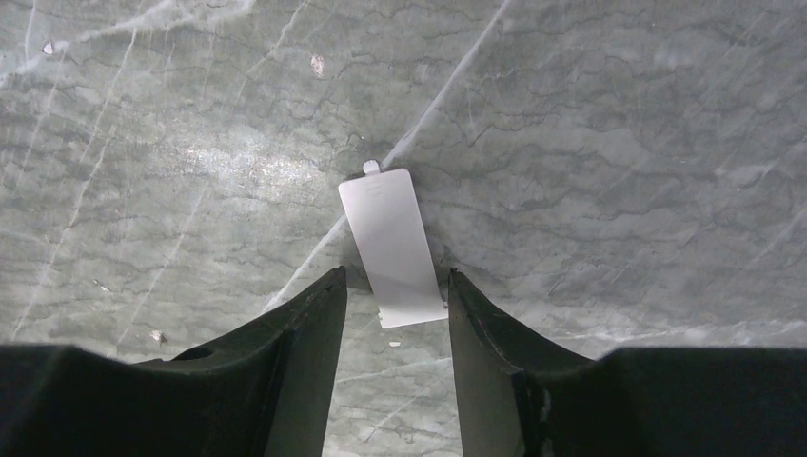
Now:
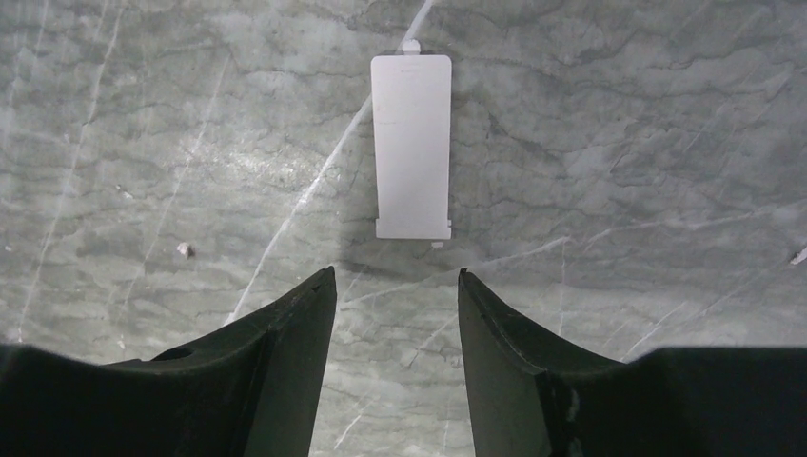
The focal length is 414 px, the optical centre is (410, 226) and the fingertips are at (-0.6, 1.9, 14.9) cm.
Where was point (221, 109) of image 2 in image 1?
[198, 224]
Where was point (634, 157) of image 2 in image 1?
[568, 284]
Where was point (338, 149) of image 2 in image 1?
[306, 263]
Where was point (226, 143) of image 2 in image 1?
[202, 252]
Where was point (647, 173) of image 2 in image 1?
[580, 297]
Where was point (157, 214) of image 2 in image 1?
[132, 306]
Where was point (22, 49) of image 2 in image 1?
[9, 163]
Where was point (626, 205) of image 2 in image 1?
[562, 320]
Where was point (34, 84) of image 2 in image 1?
[18, 192]
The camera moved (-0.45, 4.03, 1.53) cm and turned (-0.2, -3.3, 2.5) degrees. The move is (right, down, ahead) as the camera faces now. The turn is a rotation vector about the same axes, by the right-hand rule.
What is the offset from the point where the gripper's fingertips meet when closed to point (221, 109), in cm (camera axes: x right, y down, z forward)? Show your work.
In image 1: (198, 224)
Lens distortion: small
Without the rotation = (198, 224) rotated by (0.2, 3.3, -2.5) degrees = (227, 231)
Shift in y = 231 - 109 = 122 px
Pixels from centre = 231 - 226 = 5 px
Depth = (focal length * move down - pixels from centre * move ahead) / shift = (414 * 4.03 - 5 * 1.53) / 122 = (1668.42 - 7.65) / 122 = 1660.77 / 122 = 13.6 cm
Right of the camera = (x - centre x) * depth / focal length = (221 - 410) * 13.6 / 414 = -6.2 cm
Down from the camera = (y - centre y) * depth / focal length = (109 - 226) * 13.6 / 414 = -3.8 cm
Offset = (right, down, depth) - fingertips = (-6.2, -3.8, 13.6) - (-0.6, 1.9, 14.9) = (-5.6, -5.7, -1.3) cm
If I closed now, would that point be between the fingertips? no
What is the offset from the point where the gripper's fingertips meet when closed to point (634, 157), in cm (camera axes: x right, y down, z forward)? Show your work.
In image 1: (568, 284)
Lens distortion: small
Without the rotation = (568, 284) rotated by (0.2, 3.3, -2.5) degrees = (598, 276)
Shift in y = 276 - 157 = 119 px
Pixels from centre = 276 - 226 = 50 px
Depth = (focal length * move down - pixels from centre * move ahead) / shift = (414 * 4.03 - 50 * 1.53) / 119 = (1668.42 - 76.5) / 119 = 1591.92 / 119 = 13.4 cm
Right of the camera = (x - centre x) * depth / focal length = (634 - 410) * 13.4 / 414 = 7.3 cm
Down from the camera = (y - centre y) * depth / focal length = (157 - 226) * 13.4 / 414 = -2.2 cm
Offset = (right, down, depth) - fingertips = (7.3, -2.2, 13.4) - (-0.6, 1.9, 14.9) = (7.9, -4.1, -1.5) cm
If I closed now, would that point be between the fingertips? no
